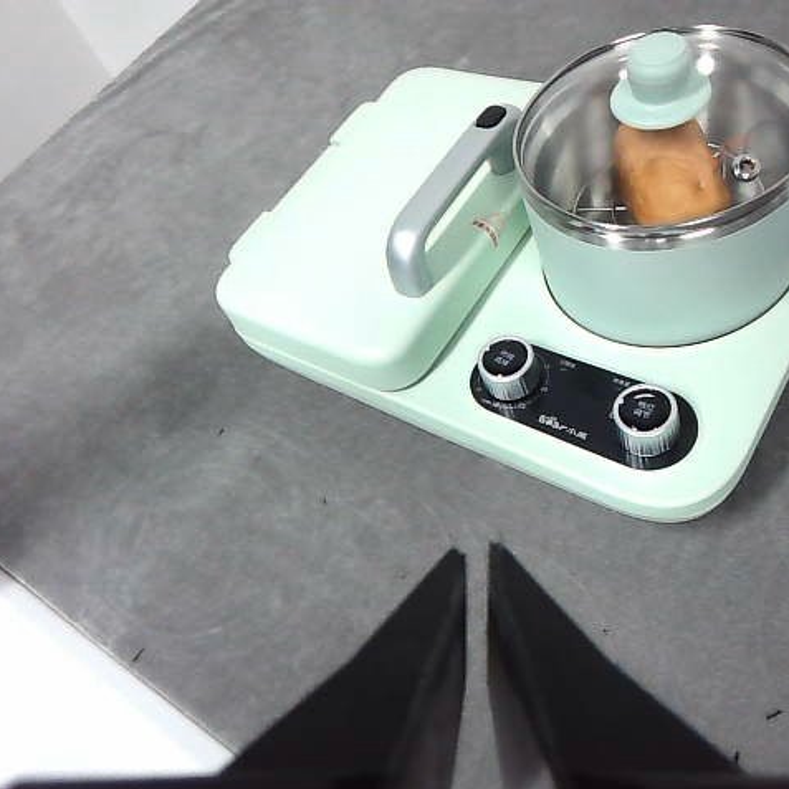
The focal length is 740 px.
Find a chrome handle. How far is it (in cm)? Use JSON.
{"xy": [435, 205], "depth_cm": 42.7}
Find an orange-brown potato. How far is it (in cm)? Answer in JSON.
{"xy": [670, 176], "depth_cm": 38.0}
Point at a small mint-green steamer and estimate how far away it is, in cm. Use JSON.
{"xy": [674, 273], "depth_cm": 36.8}
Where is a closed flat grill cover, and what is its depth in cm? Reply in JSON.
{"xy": [361, 250], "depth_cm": 47.4}
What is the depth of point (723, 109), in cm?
39.4
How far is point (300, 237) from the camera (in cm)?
49.8
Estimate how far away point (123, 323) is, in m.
0.63
